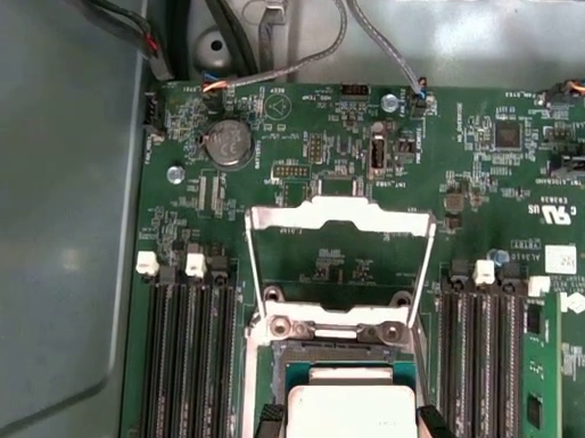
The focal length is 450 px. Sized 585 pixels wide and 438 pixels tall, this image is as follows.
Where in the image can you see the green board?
[331, 158]

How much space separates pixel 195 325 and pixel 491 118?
15.8 centimetres

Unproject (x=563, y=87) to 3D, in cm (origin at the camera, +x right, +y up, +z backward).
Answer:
(11.1, 5.4, -17.8)

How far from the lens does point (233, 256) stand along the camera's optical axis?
0.199 m

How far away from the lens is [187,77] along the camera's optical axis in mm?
226

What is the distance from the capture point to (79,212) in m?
0.168

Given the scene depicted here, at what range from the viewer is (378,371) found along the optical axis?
5.83 inches

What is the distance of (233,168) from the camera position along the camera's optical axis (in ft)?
0.668

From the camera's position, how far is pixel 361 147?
199mm

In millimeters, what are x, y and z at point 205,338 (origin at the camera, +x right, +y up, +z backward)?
(-37, -51, -192)

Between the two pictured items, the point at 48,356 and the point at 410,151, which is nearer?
the point at 48,356

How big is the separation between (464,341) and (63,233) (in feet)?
0.519

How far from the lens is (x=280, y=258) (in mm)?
197

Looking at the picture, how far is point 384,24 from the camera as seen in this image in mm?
222

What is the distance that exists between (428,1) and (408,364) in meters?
0.175

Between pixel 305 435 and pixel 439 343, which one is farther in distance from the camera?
pixel 439 343

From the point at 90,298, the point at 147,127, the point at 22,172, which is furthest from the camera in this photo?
the point at 147,127

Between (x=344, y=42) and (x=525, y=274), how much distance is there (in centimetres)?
13.7

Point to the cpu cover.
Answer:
(337, 219)
